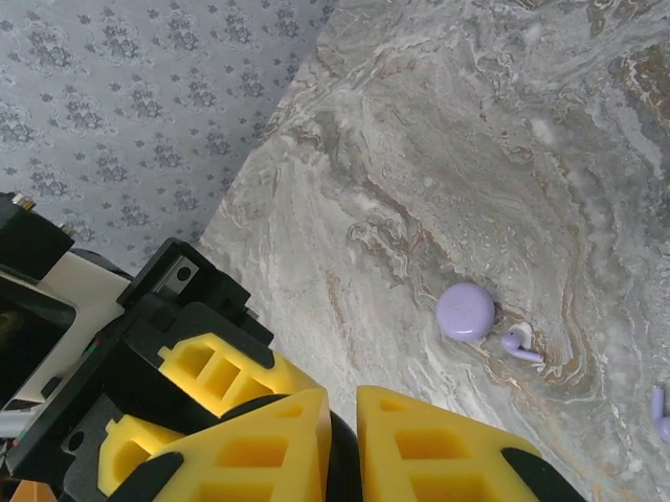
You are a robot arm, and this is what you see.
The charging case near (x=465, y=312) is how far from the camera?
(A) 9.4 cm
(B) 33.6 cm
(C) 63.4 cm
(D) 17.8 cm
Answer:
(B)
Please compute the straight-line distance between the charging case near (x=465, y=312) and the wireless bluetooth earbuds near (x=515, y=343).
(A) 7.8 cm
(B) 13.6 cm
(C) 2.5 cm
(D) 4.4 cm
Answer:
(D)
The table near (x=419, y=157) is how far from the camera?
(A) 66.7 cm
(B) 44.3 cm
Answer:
(B)
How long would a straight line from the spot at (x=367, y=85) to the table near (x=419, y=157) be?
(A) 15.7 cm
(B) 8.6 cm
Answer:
(A)
